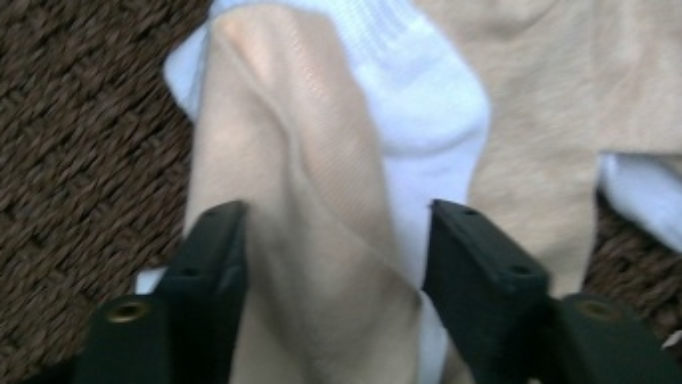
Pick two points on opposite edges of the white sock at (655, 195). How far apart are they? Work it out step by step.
True span ≈ 1.9 cm
Edges: (636, 223), (671, 172)
Span in the image = √((671 − 636)² + (223 − 172)²) = 62 px
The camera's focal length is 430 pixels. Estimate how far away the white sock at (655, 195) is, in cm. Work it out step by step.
Distance from the camera = focal length × true span / span in the image = 430 × 1.9 / 62 = 13.2 cm
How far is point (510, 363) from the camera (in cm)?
7.3
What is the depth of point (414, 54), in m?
0.124
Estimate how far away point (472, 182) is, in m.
0.137
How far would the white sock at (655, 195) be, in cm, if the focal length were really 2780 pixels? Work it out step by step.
Distance from the camera = focal length × true span / span in the image = 2780 × 1.9 / 62 = 85.2 cm
